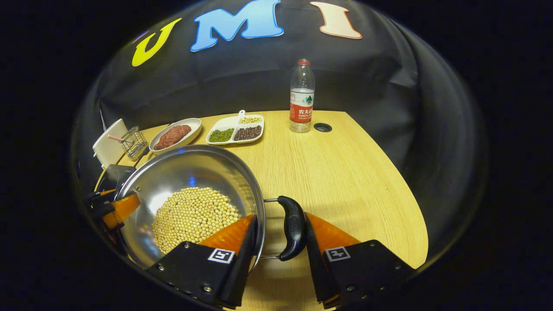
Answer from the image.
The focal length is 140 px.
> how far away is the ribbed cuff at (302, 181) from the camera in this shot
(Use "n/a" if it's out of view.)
n/a
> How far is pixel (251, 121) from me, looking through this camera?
413 millimeters
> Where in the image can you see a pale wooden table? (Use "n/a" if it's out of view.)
(345, 172)
